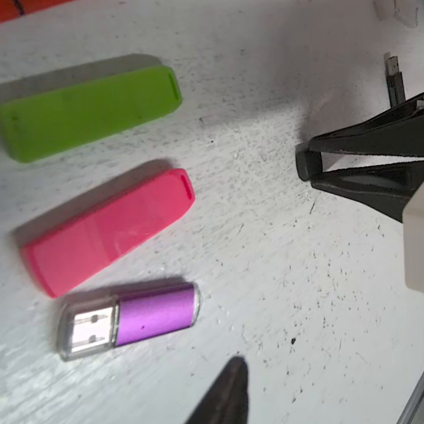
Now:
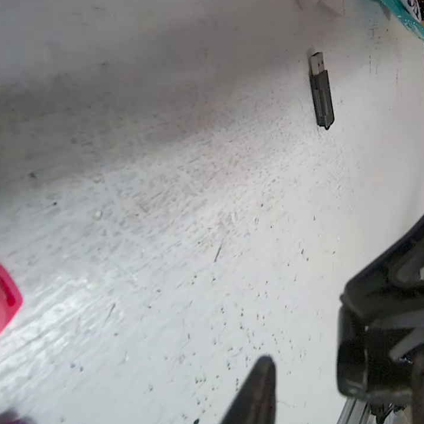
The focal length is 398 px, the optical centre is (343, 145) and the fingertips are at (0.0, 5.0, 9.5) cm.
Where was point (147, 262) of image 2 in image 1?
[264, 199]
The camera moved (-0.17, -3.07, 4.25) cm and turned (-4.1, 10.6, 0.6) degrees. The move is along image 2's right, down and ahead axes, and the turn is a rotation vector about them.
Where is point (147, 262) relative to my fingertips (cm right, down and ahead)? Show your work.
Same point in image 1: (264, 199)
Lens distortion: small
Corrected for the turn = (264, 199) rotated by (4.1, -10.6, -0.6) degrees = (185, 174)
Parallax in y = 174 − 262 = -88 px
Pixels from centre = 174 − 145 = 29 px
Depth = (focal length × move down − pixels from centre × move ahead) / parallax = (398 × (-3.07) − 29 × 4.25) / (-88) = (-1221.86 − 123.25) / (-88) = -1345.11 / (-88) = 15.3 cm
Right of the camera ≈ -7.5 cm
Down from the camera ≈ 4.2 cm
Offset = (right, down, depth) − fingertips = (-7.5, 4.2, 15.3) − (0.0, 5.0, 9.5) = (-7.5, -0.8, 5.8) cm
Would closing now pinch that exact spot? no
